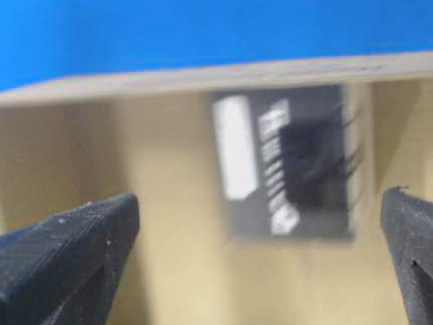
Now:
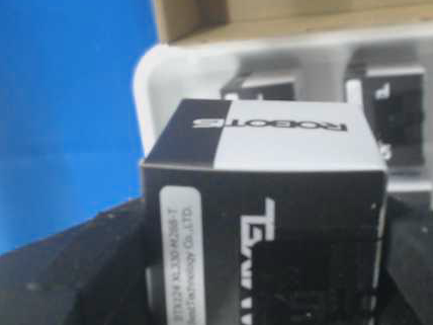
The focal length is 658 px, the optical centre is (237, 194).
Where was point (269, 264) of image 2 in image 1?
moved
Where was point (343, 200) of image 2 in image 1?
moved
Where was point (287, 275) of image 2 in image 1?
moved
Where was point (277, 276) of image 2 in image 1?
moved
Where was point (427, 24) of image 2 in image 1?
out of view
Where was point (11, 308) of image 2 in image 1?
on the gripper
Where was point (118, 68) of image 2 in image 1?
out of view
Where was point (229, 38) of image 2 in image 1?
out of view
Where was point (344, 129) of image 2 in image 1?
moved
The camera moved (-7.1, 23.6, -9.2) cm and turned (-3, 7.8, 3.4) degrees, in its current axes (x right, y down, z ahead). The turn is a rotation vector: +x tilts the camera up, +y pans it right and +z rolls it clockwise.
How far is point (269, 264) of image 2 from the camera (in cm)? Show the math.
In image 1: it moved, so can't triangulate
Depth ≈ 12.5 cm
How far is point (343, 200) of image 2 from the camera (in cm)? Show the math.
In image 1: it moved, so can't triangulate
Depth ≈ 11.9 cm
